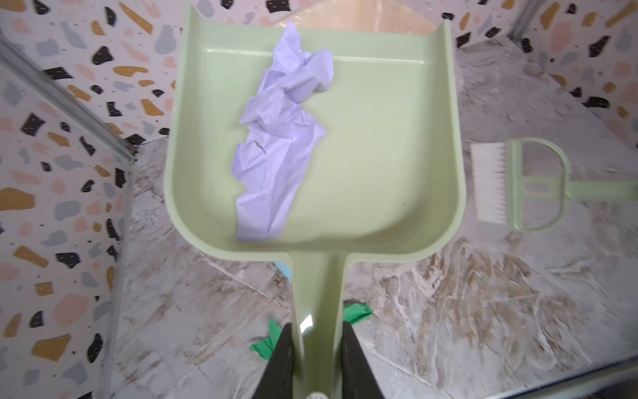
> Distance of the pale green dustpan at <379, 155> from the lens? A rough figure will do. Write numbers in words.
one hundred eighteen millimetres
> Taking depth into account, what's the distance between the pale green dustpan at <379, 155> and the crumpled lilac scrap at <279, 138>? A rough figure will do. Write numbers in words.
fifty-three millimetres
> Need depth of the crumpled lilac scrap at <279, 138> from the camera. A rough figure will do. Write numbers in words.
one hundred fifteen millimetres
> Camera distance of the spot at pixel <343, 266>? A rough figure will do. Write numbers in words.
eighty-two millimetres
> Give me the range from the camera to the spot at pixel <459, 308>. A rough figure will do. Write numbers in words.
three hundred eighty-four millimetres
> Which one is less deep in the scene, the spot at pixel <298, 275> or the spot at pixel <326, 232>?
the spot at pixel <298, 275>
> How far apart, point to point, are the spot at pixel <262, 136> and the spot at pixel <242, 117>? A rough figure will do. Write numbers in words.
fifteen millimetres
